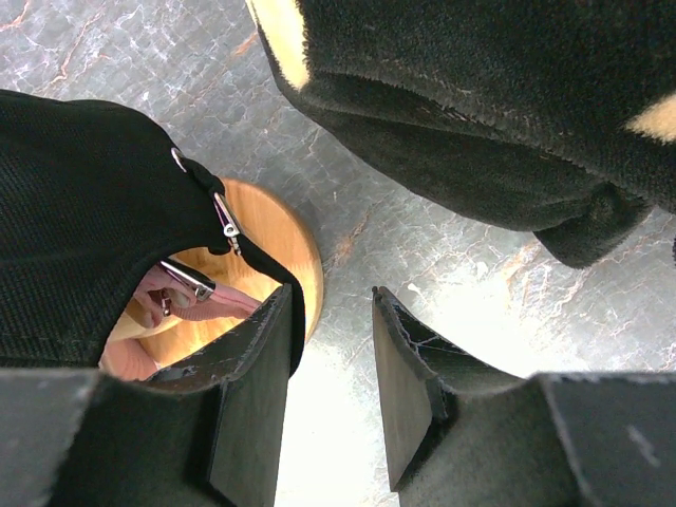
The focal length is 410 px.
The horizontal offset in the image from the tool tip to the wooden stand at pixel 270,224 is 4.4 cm to the left.
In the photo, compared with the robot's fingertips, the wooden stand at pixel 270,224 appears higher.
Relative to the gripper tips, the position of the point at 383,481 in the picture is lower.
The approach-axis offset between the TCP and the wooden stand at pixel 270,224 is 11.6 cm.
